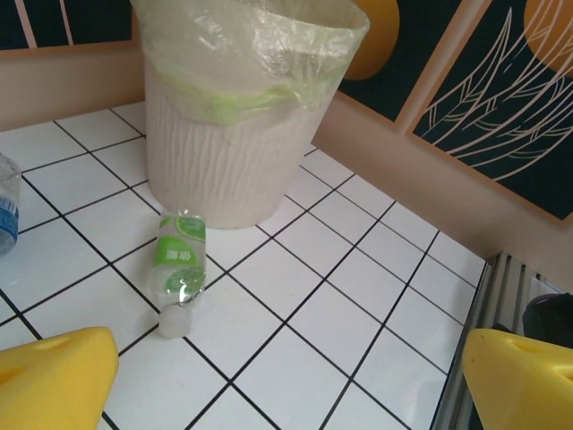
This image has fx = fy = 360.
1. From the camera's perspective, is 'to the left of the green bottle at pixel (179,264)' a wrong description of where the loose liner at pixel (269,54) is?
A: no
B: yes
B: yes
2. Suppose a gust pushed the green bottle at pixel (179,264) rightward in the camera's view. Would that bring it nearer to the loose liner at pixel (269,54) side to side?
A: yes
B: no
A: yes
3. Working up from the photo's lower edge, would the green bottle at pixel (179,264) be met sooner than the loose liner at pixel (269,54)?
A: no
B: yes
B: yes
